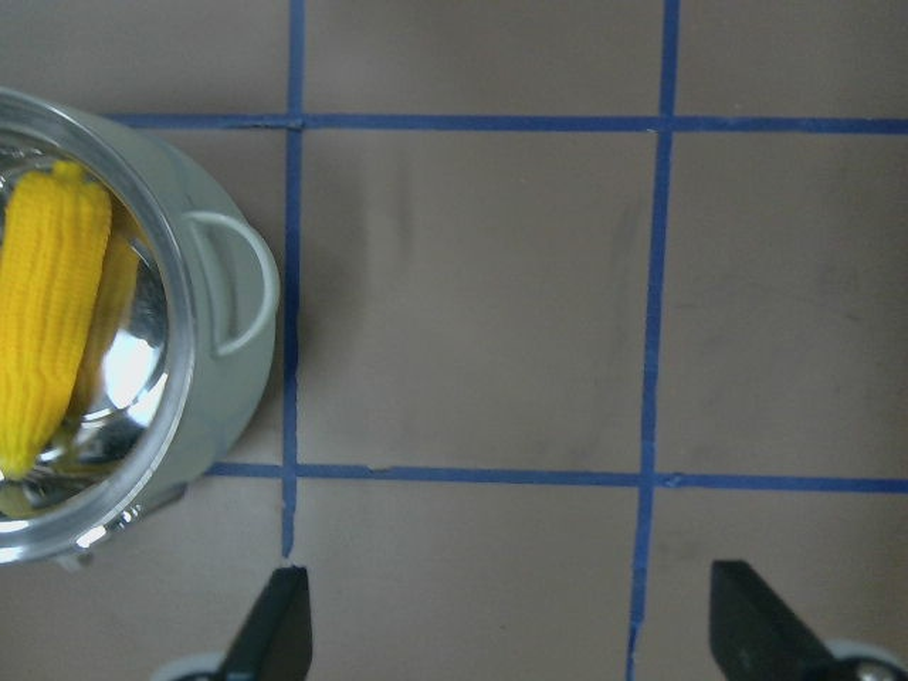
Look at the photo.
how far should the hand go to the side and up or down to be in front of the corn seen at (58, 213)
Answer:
left 22.7 centimetres; up 10.7 centimetres
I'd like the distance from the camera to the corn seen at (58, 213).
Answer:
about 35.2 centimetres
